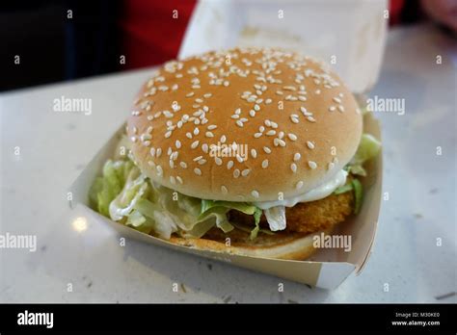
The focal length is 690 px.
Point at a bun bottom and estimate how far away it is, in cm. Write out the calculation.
Location: (256, 245)
Opposite edges: (170, 240), (330, 232)
Size in the image = sqrt((330 - 170)^2 + (240 - 232)^2) = 160 px
Real size: about 6.3 cm
Depth = focal length * real size / size in the image = 690 * 6.3 / 160 = 27.2 cm
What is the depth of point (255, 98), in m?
0.28
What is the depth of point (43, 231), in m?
0.30
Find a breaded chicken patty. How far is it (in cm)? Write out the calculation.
Location: (309, 214)
Opposite edges: (229, 219), (353, 208)
Size in the image = sqrt((353 - 229)^2 + (219 - 208)^2) = 124 px
Real size: about 4.9 cm
Depth = focal length * real size / size in the image = 690 * 4.9 / 124 = 27.3 cm
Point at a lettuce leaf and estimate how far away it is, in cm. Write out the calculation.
Location: (231, 206)
Opposite edges: (201, 206), (259, 219)
Size in the image = sqrt((259 - 201)^2 + (219 - 206)^2) = 59 px
Real size: about 2.3 cm
Depth = focal length * real size / size in the image = 690 * 2.3 / 59 = 26.9 cm
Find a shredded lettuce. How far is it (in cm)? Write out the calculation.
Location: (152, 204)
Opposite edges: (93, 185), (229, 229)
Size in the image = sqrt((229 - 93)^2 + (229 - 185)^2) = 143 px
Real size: about 5.8 cm
Depth = focal length * real size / size in the image = 690 * 5.8 / 143 = 28.0 cm
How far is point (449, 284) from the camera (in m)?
0.27
